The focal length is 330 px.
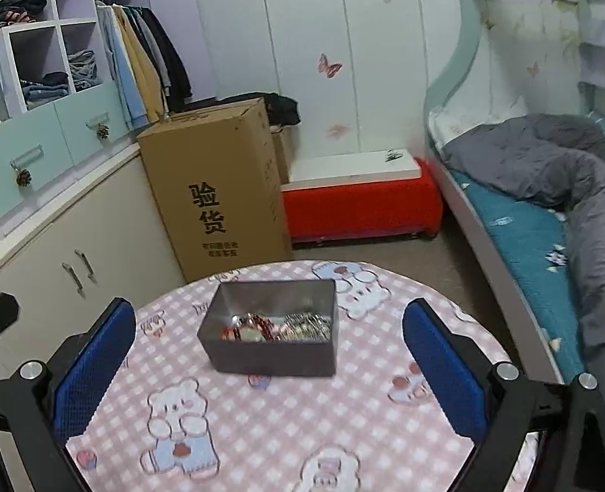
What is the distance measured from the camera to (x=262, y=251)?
1332mm

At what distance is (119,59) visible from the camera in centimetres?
102.5

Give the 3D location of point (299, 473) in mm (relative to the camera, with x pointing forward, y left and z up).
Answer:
(259, -3, -215)

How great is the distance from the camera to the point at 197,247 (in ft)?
4.36

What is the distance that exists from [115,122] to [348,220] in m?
1.14

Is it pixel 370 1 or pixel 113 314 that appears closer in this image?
pixel 113 314

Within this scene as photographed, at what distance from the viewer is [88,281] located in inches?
33.75

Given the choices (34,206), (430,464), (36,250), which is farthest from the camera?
(34,206)

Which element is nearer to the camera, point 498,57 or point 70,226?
point 70,226

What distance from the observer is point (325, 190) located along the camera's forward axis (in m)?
1.53

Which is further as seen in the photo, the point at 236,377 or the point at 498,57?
the point at 498,57

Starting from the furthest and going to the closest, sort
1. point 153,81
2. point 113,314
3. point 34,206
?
point 153,81 → point 34,206 → point 113,314

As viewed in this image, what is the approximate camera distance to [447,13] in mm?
1277

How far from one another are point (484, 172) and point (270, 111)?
0.97 metres

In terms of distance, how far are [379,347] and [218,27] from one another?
169.3 centimetres

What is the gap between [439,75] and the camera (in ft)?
4.85

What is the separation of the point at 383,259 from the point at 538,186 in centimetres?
83.1

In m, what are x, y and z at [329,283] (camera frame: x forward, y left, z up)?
(0.387, -0.032, -0.043)

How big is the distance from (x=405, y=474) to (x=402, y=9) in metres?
1.78

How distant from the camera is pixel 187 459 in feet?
0.90

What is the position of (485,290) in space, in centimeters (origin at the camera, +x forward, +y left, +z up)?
(131.1, -81.4, -21.6)

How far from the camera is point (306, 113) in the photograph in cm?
167.2

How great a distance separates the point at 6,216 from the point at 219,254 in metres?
0.85
